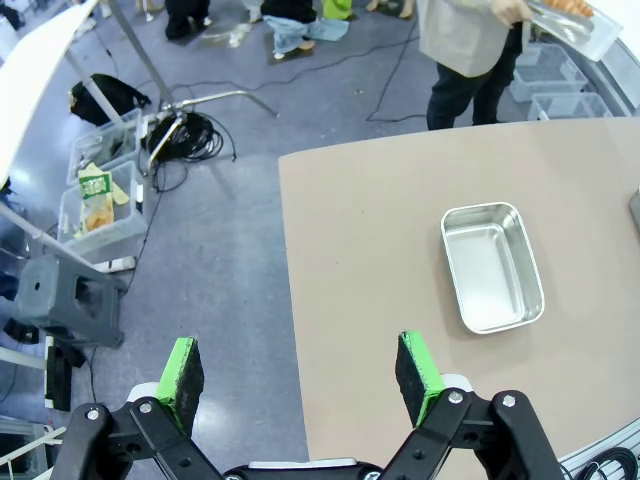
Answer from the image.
[request] Is it the case that the spot at (x=138, y=311) is closer to the camera than the spot at (x=605, y=265)? Reply YES or NO.
[reply] NO
[request] Nearer to camera: the spot at (x=159, y=122), or the spot at (x=455, y=171)?
[reply] the spot at (x=455, y=171)
[request] Which one is more in the foreground, the spot at (x=288, y=54) or the spot at (x=282, y=250)?
[reply] the spot at (x=282, y=250)
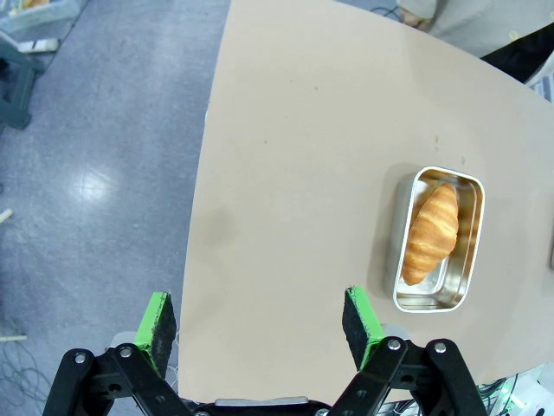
[request] Is it the case that the spot at (x=363, y=55) is closer to the camera than the spot at (x=505, y=282)? Reply YES or NO.
[reply] YES
[request] Nearer to camera: the spot at (x=190, y=146), or the spot at (x=286, y=88)?
[reply] the spot at (x=286, y=88)
[request] Which one is more in the foreground, the spot at (x=137, y=252) or the spot at (x=219, y=114)?
[reply] the spot at (x=219, y=114)
